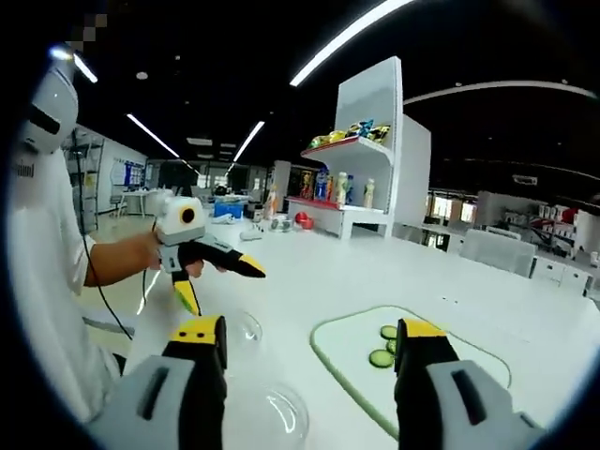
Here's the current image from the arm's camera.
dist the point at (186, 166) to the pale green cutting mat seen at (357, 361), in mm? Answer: 6892 mm.
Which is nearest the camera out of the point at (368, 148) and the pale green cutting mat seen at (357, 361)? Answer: The pale green cutting mat seen at (357, 361).
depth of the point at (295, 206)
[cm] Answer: 135.8 cm.
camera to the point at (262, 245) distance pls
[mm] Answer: 692 mm.
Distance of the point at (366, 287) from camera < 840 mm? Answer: Yes.
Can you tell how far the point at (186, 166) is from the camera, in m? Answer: 5.277 m.
